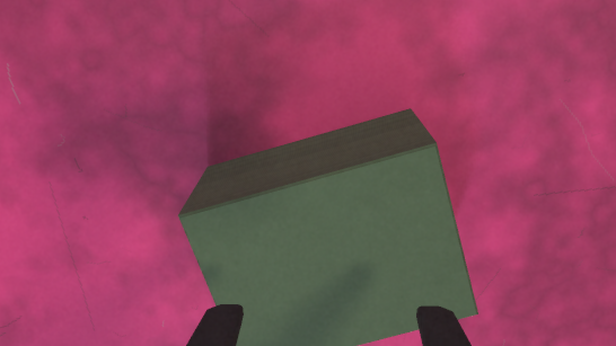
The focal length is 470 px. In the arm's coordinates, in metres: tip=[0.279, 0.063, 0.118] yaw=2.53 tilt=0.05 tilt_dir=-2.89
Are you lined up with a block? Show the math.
Block: pixel (330, 240)
Spot straight below the gripper: (326, 234)
Offset right in the picture: about 0.001 m
Offset up in the picture: about -0.002 m
Picture right, in the arm's axes = (cos(yaw), sin(yaw)) = (cos(2.53), sin(2.53)) = (-0.819, 0.574)
Picture up, in the arm's axes = (-sin(yaw), cos(yaw)) = (-0.574, -0.819)
Move = offset right * picture right + offset up * picture up = 0.001 * (-0.819, 0.574) + (-0.002) * (-0.574, -0.819) = (0.000, 0.002) m
New position = tip + move = (0.279, 0.063) + (0.000, 0.002) = (0.279, 0.065) m
Length of the move = sqrt(0.000^2 + 0.002^2) = 0.002 m
Lined up (within 0.02 m)? 0.002 < 0.02, so yes
